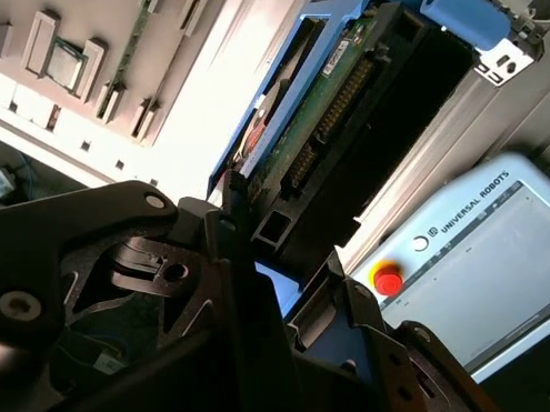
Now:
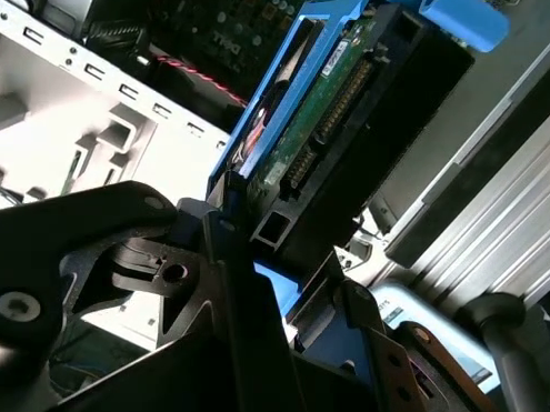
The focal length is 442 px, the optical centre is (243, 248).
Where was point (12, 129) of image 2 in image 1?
out of view
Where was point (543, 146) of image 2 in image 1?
out of view
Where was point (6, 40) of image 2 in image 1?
out of view
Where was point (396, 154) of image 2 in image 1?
on the gripper
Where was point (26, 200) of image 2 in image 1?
[87, 49]
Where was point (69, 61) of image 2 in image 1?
out of view
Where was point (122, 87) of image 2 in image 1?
out of view
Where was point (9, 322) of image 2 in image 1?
on the gripper
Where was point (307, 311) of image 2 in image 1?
moved
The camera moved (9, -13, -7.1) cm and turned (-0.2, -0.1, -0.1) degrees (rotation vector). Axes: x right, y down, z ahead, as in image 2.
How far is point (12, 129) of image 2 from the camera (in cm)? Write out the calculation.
In image 1: out of view, so can't triangulate
Estimated depth ≈ 43.7 cm
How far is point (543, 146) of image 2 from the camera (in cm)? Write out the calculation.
In image 1: out of view, so can't triangulate
Estimated depth ≈ 42.9 cm
